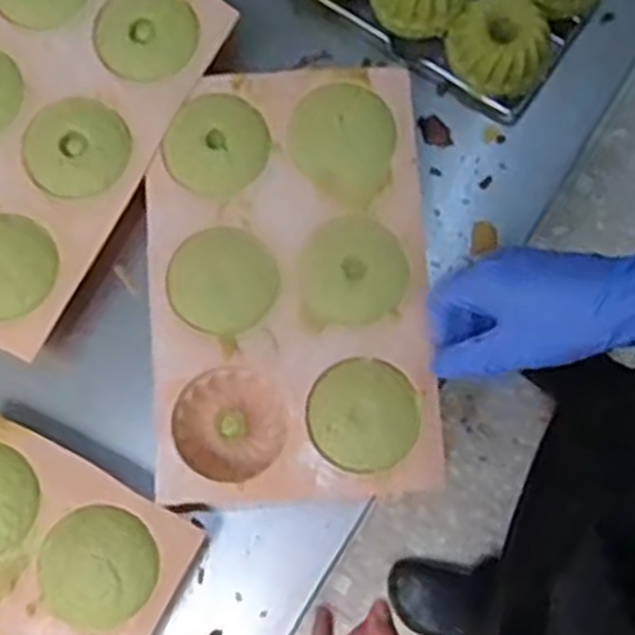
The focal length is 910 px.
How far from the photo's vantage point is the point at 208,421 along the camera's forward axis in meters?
0.580

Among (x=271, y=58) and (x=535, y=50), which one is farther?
(x=271, y=58)

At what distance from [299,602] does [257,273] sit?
0.208 meters

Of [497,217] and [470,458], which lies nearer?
[497,217]

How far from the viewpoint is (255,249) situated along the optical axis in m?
0.578

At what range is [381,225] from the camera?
579mm

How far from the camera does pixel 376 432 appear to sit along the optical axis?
54.8 cm

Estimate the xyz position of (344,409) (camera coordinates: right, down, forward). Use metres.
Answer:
(0.016, 0.056, 0.549)

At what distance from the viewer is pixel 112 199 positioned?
59.3cm

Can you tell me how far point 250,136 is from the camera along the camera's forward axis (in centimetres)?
59.0

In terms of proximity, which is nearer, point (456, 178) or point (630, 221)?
point (456, 178)

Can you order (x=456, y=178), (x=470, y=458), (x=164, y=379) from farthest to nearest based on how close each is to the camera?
(x=470, y=458) > (x=456, y=178) > (x=164, y=379)

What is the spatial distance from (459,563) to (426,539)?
0.057 m

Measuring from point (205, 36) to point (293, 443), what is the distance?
27.6 cm

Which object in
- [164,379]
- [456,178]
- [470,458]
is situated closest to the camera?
[164,379]

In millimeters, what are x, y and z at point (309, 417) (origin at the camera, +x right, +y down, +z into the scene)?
(-5, 61, 553)

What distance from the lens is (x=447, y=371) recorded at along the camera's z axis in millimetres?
517

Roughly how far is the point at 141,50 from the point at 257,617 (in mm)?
374

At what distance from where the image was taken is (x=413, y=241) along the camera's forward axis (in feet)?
1.905

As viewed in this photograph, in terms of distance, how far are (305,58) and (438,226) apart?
15.3 centimetres

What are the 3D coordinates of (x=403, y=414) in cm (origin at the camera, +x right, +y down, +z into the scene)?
(5.3, 6.0, 55.4)

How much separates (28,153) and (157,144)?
0.271 feet

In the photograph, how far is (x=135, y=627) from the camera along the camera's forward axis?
0.526 metres
